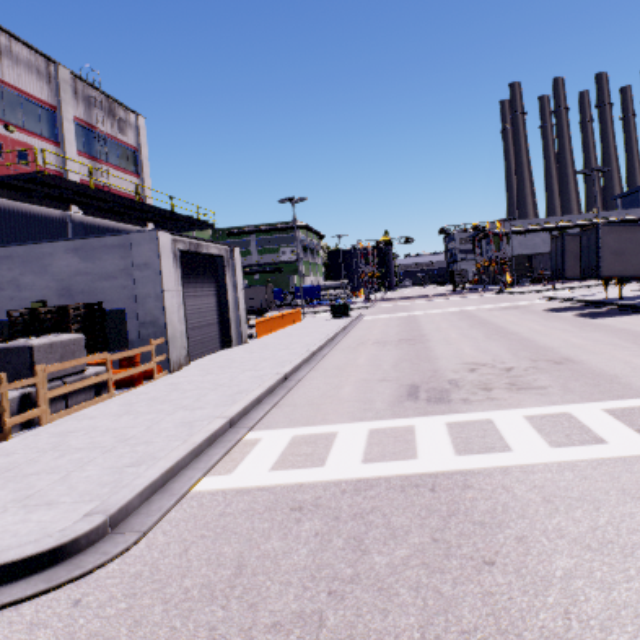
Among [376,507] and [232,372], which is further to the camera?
[232,372]

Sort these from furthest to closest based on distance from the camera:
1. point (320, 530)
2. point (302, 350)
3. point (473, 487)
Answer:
point (302, 350) > point (473, 487) > point (320, 530)

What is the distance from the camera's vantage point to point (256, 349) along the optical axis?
23.6m

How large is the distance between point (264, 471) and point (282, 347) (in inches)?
590

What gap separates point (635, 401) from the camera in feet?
30.2

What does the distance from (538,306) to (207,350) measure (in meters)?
22.4

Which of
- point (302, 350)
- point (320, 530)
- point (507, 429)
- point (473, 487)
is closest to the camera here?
point (320, 530)

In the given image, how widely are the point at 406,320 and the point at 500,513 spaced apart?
96.5ft

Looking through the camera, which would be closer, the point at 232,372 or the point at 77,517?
the point at 77,517

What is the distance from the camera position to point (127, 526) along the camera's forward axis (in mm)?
6668

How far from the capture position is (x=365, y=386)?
13.7m

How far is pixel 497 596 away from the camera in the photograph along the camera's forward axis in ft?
14.2

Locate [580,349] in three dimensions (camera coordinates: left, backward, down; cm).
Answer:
(-812, -1547, 91)

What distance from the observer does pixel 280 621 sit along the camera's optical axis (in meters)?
4.49

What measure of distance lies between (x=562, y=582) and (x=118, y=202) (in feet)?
84.0

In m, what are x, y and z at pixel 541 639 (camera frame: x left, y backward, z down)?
(-1.60, -3.77, 2.27)

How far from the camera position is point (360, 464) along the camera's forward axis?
788 cm

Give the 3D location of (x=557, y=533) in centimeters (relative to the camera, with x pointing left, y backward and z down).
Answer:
(-238, -513, 211)

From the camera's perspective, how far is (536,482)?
6.37m

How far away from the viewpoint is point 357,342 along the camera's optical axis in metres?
24.2

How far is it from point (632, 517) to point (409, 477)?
275cm

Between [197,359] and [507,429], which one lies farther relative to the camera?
[197,359]

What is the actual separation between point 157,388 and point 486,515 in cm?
1187
